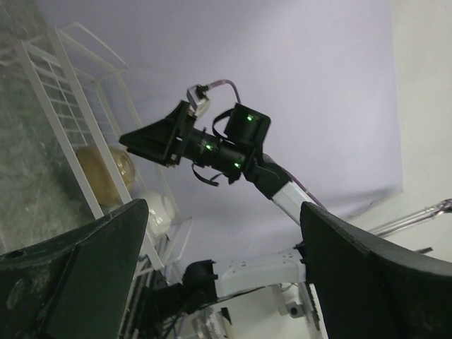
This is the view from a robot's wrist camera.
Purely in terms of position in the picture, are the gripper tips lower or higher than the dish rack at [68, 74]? The gripper tips are lower in the picture.
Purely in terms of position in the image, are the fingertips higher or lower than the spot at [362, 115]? In the image, the fingertips appear lower than the spot at [362, 115].
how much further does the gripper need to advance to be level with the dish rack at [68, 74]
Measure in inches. The dish rack at [68, 74] is 11.2 inches ahead.
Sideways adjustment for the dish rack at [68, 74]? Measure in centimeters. 23.7 centimeters to the left, more or less.
